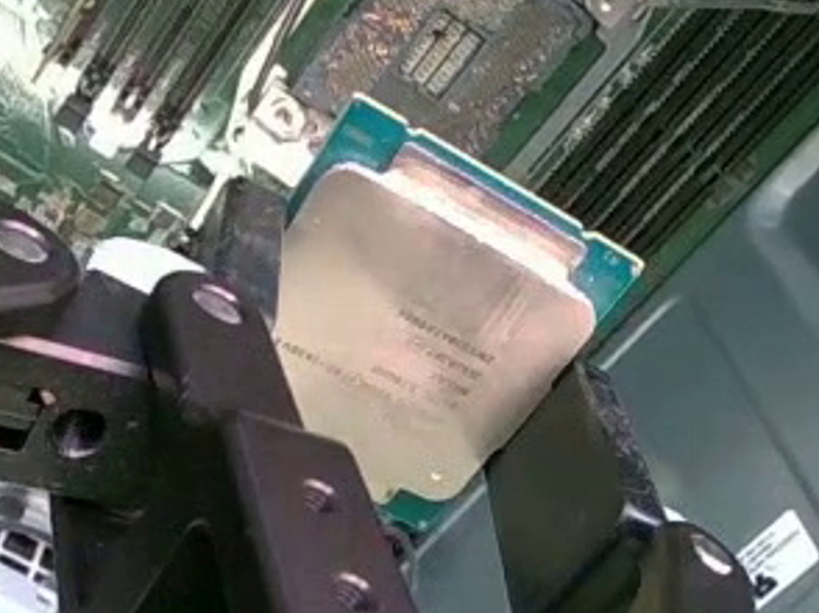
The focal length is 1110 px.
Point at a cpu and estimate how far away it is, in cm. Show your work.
Location: (438, 310)
Edges: (283, 231), (536, 400)
Size in the image = √((536 - 283)² + (400 - 231)²) = 304 px
Real size ≈ 4.2 cm
Distance from the camera = focal length × real size / size in the image = 1110 × 4.2 / 304 = 15.3 cm
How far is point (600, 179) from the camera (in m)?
0.29
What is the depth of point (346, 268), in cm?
14.0
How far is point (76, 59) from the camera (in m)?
0.28
